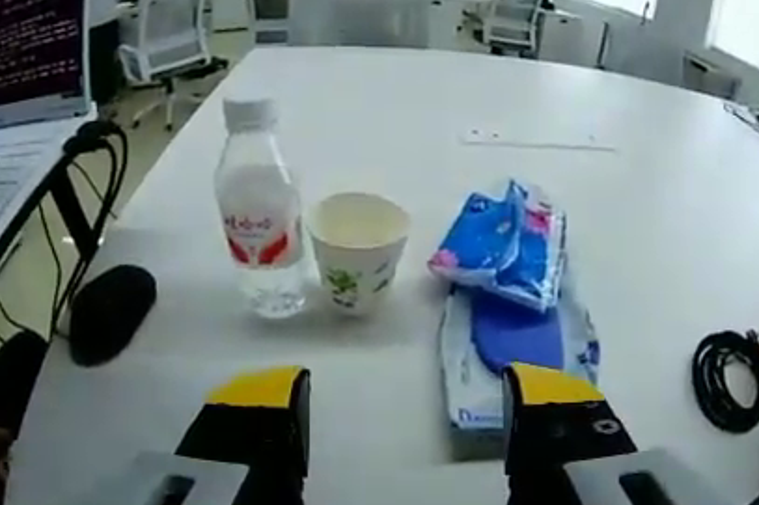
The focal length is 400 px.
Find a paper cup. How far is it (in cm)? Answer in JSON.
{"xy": [355, 228], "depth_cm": 28.6}
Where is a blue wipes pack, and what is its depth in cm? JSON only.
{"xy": [500, 248], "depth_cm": 32.8}
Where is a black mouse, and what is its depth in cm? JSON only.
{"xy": [110, 304], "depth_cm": 24.5}
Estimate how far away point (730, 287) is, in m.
0.348
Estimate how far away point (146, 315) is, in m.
0.270
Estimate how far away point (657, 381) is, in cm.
25.5
